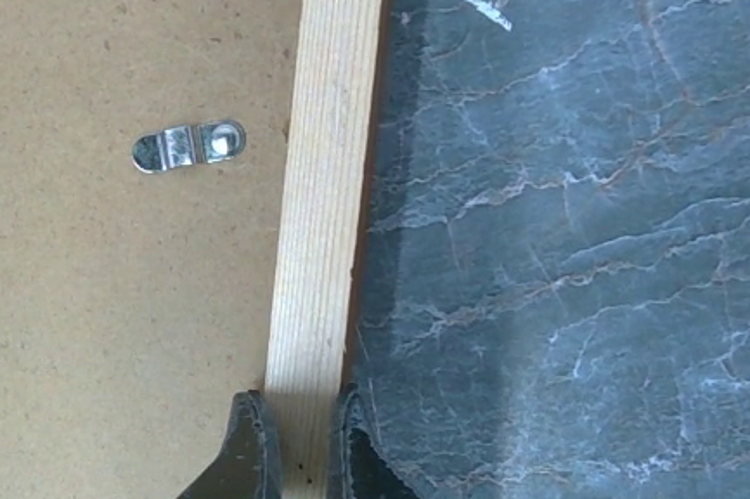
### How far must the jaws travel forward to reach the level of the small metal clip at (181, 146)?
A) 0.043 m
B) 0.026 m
A)

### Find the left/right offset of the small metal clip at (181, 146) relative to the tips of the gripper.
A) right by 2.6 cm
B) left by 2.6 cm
B)

